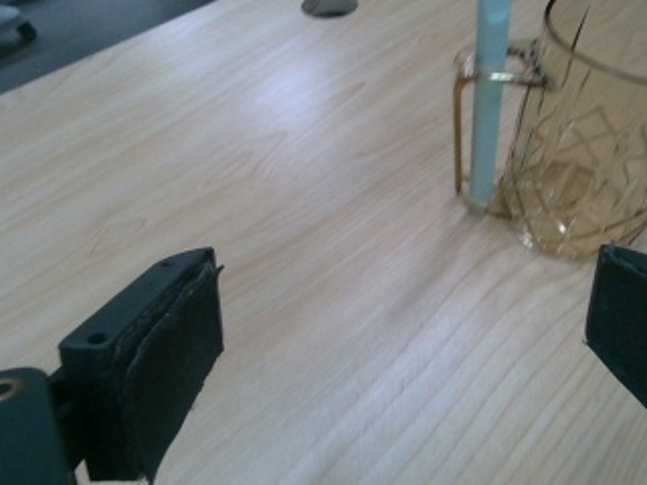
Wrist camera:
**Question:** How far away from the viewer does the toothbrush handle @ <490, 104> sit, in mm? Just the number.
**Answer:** 171

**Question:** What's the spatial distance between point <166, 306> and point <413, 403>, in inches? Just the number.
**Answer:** 5.0

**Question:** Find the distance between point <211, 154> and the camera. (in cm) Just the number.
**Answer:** 27.5

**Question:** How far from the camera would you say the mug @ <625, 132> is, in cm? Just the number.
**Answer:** 14.2

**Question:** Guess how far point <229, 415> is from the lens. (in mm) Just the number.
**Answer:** 181

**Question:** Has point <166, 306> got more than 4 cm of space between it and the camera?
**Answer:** yes

